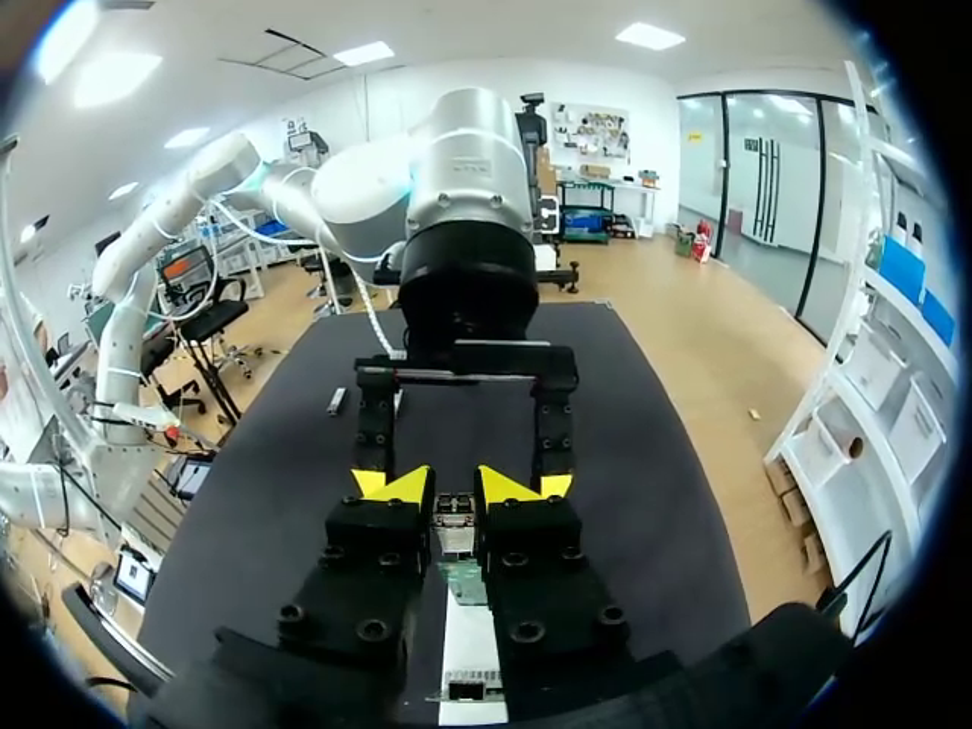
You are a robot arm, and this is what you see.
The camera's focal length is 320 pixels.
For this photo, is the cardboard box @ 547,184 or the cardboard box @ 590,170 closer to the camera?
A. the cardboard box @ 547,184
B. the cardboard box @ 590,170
A

